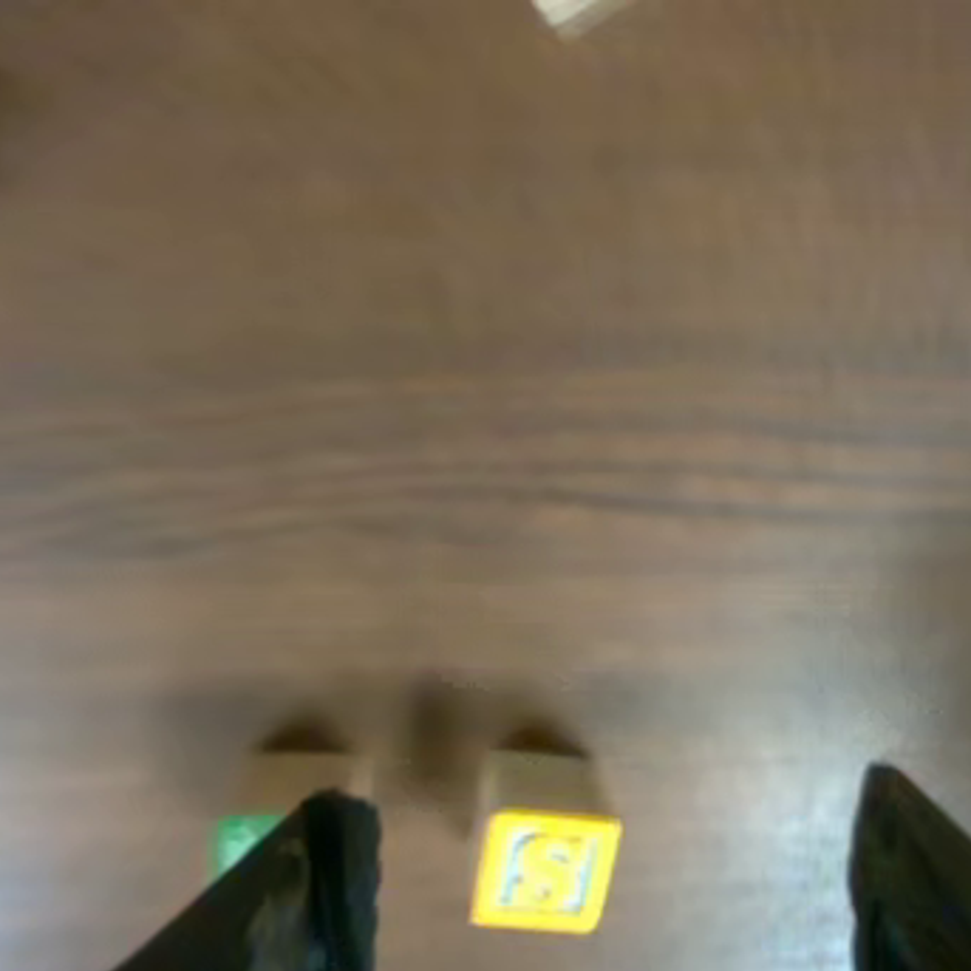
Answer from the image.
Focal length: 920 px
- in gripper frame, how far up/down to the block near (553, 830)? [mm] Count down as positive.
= 90
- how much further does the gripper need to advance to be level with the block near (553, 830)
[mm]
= 90
